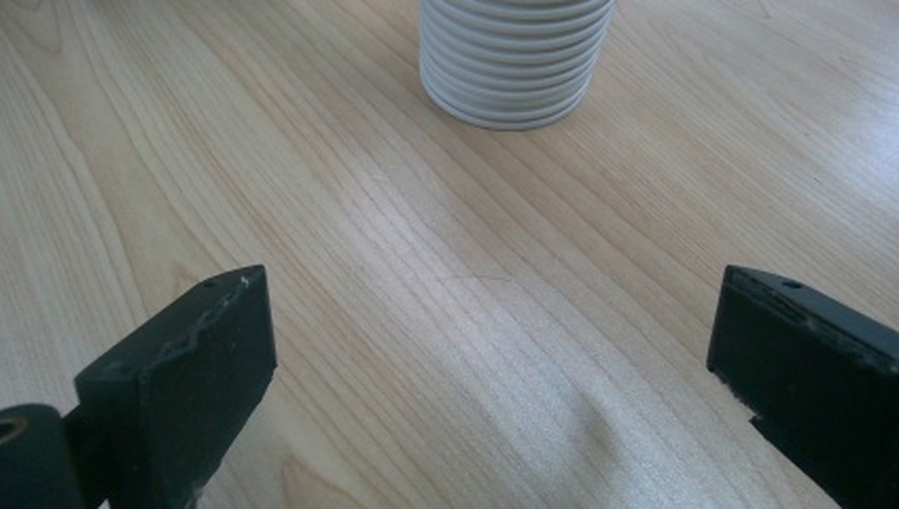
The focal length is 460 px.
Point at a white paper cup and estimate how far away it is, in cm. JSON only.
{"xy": [509, 49], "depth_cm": 15.3}
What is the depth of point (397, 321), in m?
0.143
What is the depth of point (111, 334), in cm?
14.0
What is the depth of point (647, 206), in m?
0.166
